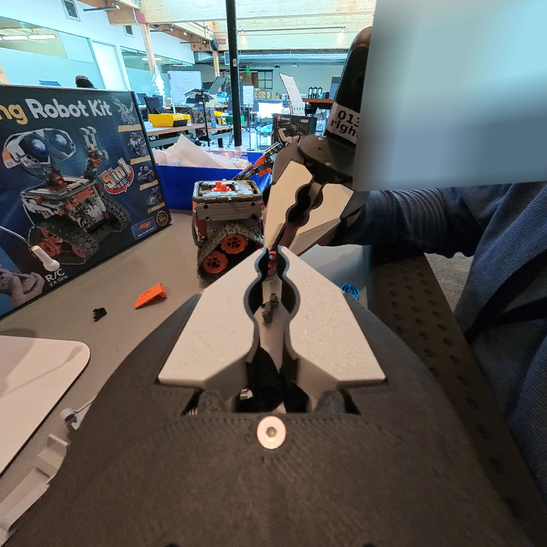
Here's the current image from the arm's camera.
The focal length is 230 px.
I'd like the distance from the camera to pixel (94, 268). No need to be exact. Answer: 36 cm
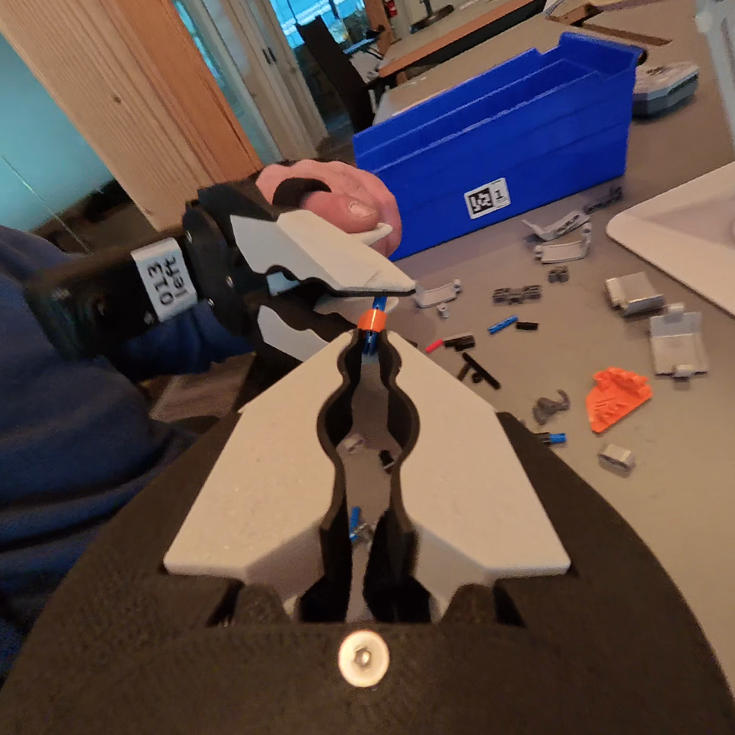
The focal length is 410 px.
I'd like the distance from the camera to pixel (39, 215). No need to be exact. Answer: 239 cm
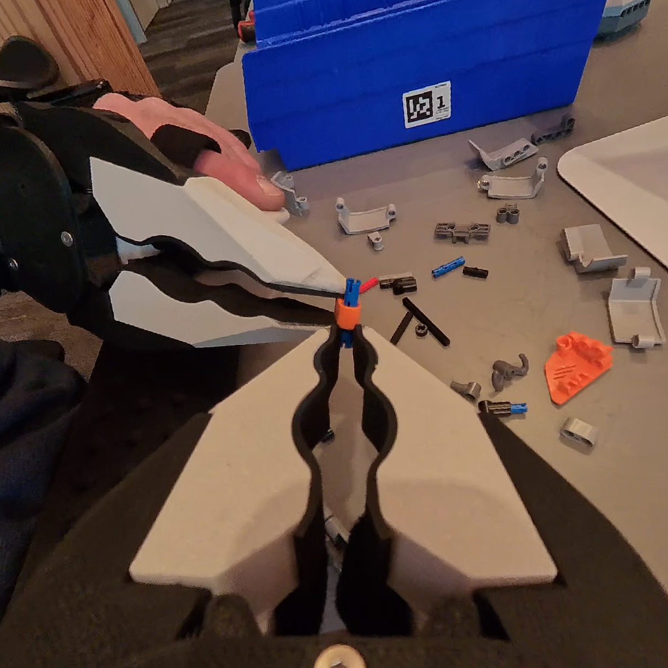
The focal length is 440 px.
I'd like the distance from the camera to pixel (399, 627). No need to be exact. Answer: 17 cm
